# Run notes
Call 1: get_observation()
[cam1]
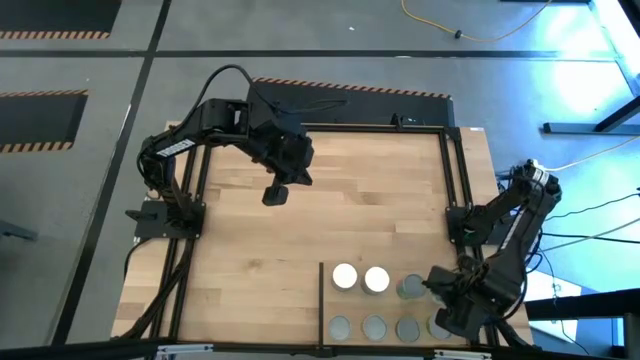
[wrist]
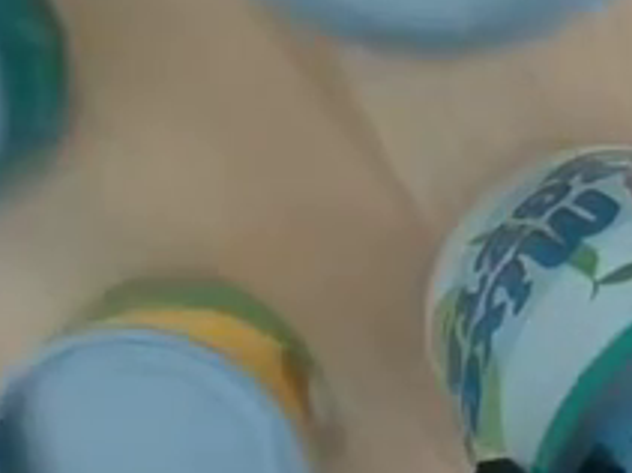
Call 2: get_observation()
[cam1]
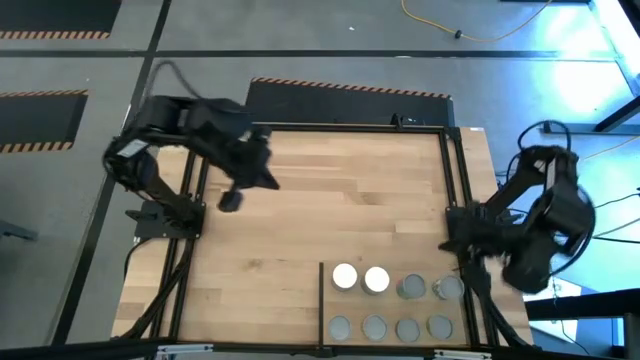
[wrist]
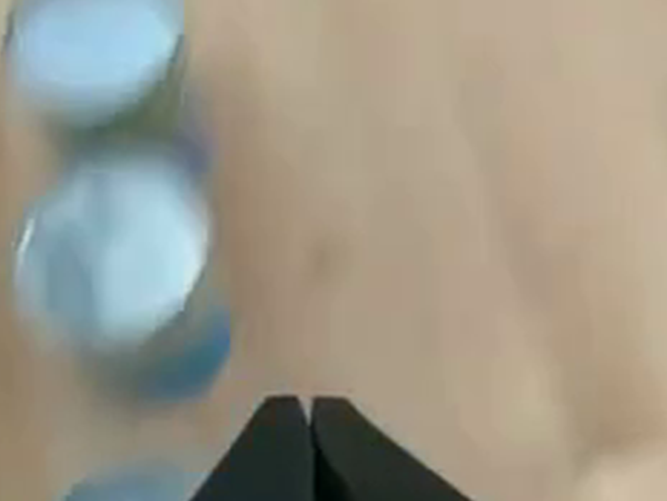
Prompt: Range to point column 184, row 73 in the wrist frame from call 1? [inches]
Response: 7.8

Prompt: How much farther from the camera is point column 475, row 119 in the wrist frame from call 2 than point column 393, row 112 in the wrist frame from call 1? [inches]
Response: 11.0

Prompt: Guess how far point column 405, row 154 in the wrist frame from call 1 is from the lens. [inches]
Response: 7.7

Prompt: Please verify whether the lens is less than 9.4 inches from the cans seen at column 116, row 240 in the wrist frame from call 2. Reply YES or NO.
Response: NO.

